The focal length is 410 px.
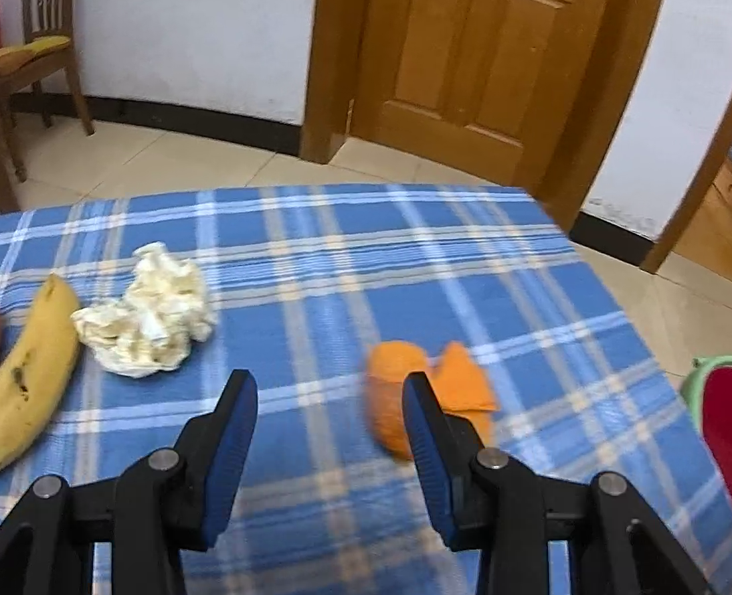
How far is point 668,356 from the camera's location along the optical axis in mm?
1035

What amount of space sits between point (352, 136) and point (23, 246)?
4.781 feet

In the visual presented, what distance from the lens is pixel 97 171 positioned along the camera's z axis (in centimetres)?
119.5

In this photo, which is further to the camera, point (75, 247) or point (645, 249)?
point (645, 249)

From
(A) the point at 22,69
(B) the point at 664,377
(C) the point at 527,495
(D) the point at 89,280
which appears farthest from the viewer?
(A) the point at 22,69

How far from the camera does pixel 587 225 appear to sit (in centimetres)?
126.2

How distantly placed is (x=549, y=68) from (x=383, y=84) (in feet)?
1.983

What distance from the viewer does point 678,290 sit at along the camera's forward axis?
128.3cm

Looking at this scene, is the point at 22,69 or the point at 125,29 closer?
the point at 22,69

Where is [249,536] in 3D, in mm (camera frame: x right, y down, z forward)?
(-45, 98, 143)

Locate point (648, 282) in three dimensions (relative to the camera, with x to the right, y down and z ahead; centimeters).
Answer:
(105.6, -3.9, 126.7)

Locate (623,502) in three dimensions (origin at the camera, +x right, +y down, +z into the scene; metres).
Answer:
(0.052, 0.042, 0.063)

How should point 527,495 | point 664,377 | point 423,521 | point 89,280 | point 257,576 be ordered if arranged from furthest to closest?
point 664,377
point 89,280
point 423,521
point 257,576
point 527,495

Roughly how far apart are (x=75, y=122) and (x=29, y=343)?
1902 mm

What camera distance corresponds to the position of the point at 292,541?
14.5 cm

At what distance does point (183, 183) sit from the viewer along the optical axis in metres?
1.216

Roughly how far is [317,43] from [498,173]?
2.654ft

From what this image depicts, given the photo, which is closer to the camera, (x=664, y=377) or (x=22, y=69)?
(x=664, y=377)

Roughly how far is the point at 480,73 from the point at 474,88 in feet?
0.204

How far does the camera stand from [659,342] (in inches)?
42.10

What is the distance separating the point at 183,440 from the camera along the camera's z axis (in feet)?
0.275

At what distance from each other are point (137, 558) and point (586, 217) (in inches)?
57.69

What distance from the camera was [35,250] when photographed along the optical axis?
0.214m
